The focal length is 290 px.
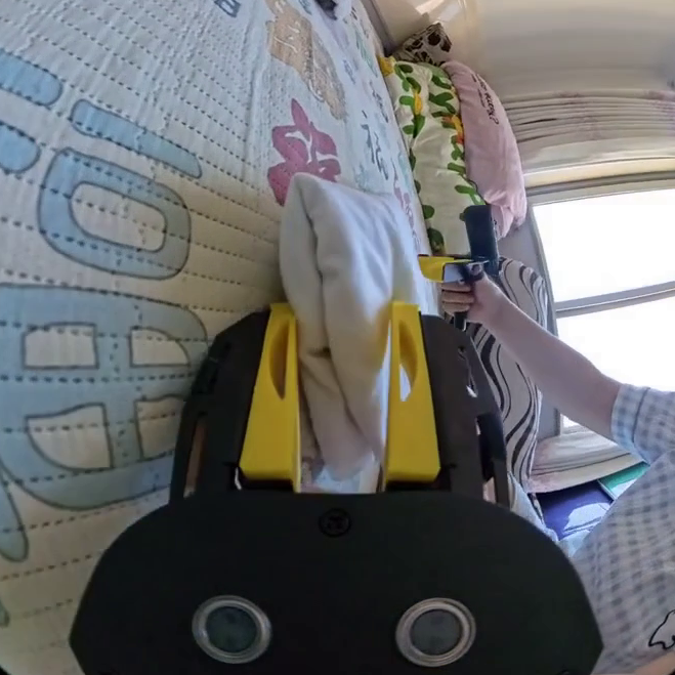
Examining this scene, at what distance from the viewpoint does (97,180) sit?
6.9 centimetres

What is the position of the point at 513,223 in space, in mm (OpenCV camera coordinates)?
(914, -558, 1231)

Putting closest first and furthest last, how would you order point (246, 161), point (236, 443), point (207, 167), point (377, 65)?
point (236, 443) < point (207, 167) < point (246, 161) < point (377, 65)

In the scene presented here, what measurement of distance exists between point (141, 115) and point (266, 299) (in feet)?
0.360

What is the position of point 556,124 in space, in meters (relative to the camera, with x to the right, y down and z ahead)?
(1.378, -1.260, 1.121)

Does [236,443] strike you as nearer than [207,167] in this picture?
Yes

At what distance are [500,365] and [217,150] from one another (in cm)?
108.4

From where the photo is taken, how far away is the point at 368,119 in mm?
421

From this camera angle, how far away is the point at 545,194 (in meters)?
1.417

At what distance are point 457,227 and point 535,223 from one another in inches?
32.81

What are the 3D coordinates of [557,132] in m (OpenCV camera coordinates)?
(1.365, -1.193, 1.128)

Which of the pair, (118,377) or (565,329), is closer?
(118,377)

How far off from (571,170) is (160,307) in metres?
2.097

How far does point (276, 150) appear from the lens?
0.167 metres

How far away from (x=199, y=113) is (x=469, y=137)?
131.2cm

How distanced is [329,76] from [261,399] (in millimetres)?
410

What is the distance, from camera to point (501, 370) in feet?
3.125

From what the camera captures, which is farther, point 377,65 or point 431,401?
point 377,65

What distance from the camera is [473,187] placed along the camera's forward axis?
100.4 cm

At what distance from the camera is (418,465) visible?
0.066 m

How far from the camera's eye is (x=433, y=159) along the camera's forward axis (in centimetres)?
91.2

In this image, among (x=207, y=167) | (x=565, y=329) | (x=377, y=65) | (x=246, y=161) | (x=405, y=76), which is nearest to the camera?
(x=207, y=167)

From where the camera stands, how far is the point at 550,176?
130.6 centimetres
